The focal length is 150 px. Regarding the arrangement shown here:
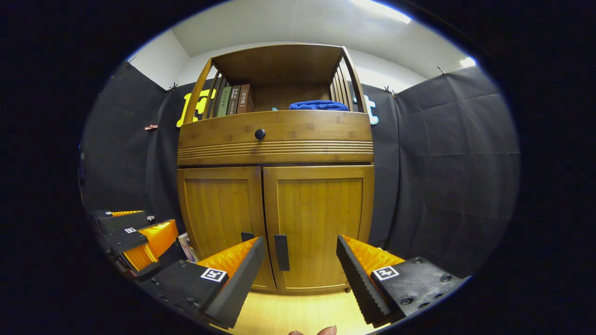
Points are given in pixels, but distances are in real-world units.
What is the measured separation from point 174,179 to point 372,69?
2357 millimetres

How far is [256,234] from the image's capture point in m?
0.35

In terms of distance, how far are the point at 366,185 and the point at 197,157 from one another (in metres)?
0.46

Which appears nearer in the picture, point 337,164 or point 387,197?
point 337,164

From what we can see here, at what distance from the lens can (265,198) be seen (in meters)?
0.35

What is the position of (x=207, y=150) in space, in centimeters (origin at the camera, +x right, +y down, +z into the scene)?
(-25.2, -6.3, 35.2)

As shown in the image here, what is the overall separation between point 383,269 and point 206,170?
1.375 ft

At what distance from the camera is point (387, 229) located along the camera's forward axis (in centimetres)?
97.7

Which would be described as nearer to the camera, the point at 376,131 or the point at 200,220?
the point at 200,220

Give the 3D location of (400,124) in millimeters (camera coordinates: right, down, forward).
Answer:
(895, -465, 1046)

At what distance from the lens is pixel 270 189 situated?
0.35 meters

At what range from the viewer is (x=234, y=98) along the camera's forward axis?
0.59 metres

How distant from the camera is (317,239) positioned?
1.143 ft

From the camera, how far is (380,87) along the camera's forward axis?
1183 mm

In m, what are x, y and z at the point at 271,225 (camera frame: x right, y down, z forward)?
(-0.069, 0.154, 0.346)

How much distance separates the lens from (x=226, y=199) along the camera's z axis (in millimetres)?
348

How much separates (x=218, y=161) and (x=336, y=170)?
302mm

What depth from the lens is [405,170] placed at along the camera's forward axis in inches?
37.77

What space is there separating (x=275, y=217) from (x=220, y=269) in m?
0.28

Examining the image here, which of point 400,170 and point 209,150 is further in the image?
point 400,170

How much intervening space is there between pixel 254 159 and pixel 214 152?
11.9 cm
